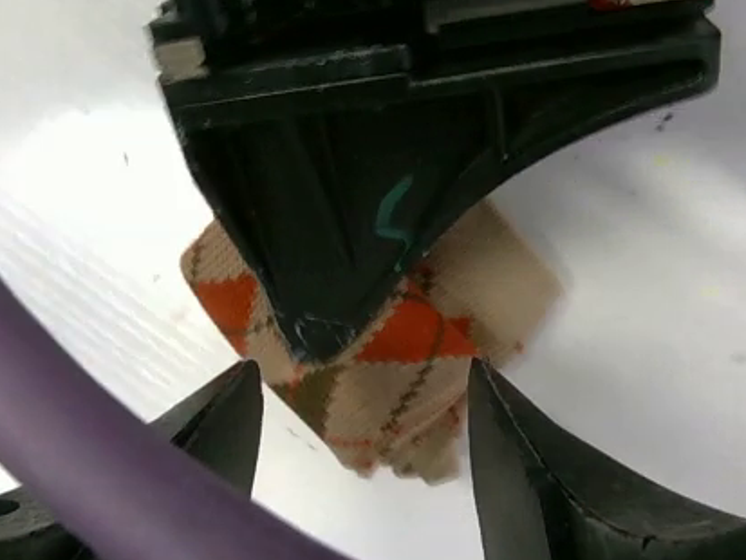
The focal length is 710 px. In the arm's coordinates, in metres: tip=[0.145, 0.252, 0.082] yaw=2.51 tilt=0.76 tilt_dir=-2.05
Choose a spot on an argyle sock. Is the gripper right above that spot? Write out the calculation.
Argyle sock: at (382, 403)
Spot straight below the gripper: (388, 346)
Error right in the image ≈ -0.002 m
Error up in the image ≈ -0.015 m
Image right, in the arm's axes = (cos(yaw), sin(yaw)) = (cos(2.51), sin(2.51)) = (-0.807, 0.590)
Image up, in the arm's axes = (-sin(yaw), cos(yaw)) = (-0.590, -0.807)
Move = error right · image right + error up · image up = -0.002 · (-0.807, 0.590) + (-0.015) · (-0.590, -0.807) = (0.010, 0.011) m
Target = tip + move = (0.145, 0.252) + (0.010, 0.011) = (0.155, 0.263) m
Distance to move = √(0.010² + 0.011²) = 0.015 m
Lined up (within 0.02 m)? 0.015 < 0.02, so yes
